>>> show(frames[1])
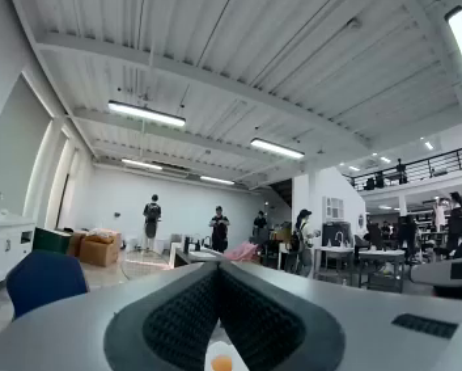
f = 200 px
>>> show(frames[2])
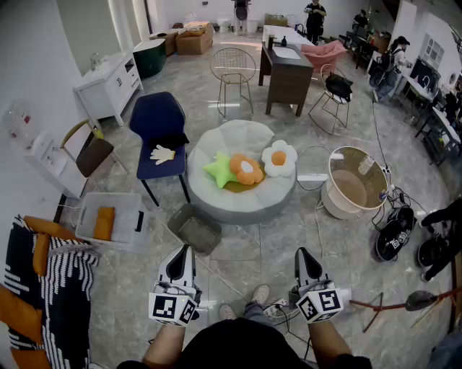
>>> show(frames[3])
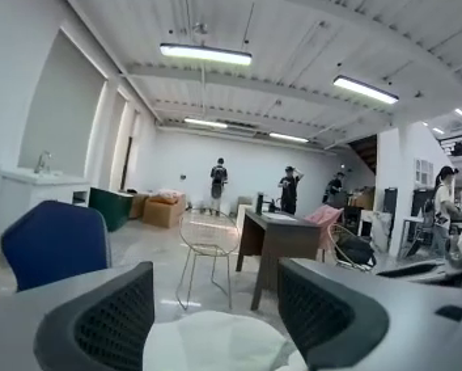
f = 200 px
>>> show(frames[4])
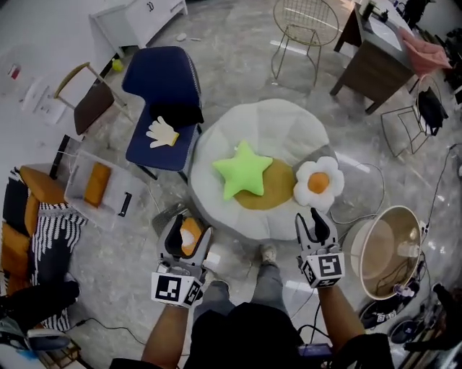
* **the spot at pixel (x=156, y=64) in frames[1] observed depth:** 1.9 m.
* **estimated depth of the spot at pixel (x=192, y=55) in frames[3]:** 2.2 m.
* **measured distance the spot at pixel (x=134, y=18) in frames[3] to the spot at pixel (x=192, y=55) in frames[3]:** 0.9 m.
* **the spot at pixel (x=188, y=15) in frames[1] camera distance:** 1.4 m.
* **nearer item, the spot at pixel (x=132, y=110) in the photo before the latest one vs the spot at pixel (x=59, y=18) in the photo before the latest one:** The spot at pixel (x=59, y=18) in the photo before the latest one.
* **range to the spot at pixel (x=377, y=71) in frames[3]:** 2.3 m.
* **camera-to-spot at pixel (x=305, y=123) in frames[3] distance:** 4.6 m.
